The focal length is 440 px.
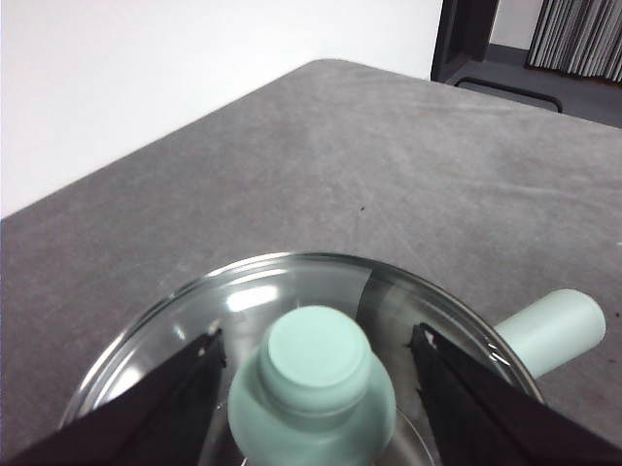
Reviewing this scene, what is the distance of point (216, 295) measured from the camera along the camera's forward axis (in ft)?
0.629

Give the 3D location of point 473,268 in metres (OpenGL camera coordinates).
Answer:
(0.143, -0.032, -0.406)

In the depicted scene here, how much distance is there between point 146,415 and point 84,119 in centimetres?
48.0

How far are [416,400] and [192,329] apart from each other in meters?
0.095

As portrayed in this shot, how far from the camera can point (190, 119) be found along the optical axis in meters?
0.604

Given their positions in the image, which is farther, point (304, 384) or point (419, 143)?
point (419, 143)

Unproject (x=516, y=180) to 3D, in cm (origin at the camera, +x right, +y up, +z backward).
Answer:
(23.2, 6.2, -51.8)

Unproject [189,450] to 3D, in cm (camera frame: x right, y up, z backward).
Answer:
(-2.9, -4.8, -9.9)

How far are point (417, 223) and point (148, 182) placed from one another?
29.9cm

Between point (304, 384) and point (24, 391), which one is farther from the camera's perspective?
point (24, 391)

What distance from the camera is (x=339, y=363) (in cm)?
11.5

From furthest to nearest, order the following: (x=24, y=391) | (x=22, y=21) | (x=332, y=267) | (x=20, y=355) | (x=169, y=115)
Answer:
(x=169, y=115)
(x=22, y=21)
(x=20, y=355)
(x=24, y=391)
(x=332, y=267)

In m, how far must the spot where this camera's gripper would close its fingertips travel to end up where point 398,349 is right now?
0.074

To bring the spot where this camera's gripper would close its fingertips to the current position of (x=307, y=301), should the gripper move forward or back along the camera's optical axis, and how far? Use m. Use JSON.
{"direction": "forward", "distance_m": 0.077}

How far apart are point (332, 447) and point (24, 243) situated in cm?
41.2

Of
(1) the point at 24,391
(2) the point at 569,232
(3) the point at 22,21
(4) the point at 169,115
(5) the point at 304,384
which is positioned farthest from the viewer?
(4) the point at 169,115

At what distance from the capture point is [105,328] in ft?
1.130

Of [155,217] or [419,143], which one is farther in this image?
[419,143]

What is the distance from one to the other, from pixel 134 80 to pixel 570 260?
0.501 meters

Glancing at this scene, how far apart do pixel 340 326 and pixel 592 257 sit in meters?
0.389

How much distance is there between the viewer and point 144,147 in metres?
0.554

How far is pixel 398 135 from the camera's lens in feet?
1.945

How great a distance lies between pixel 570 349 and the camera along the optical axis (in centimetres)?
21.2

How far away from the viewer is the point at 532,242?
1.427 ft

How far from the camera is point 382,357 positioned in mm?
187

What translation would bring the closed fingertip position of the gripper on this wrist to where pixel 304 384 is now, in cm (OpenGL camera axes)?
(-0.4, -0.8, 1.3)

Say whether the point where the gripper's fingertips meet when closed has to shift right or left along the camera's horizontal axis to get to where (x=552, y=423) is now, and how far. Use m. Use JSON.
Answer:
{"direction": "right", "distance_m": 0.038}
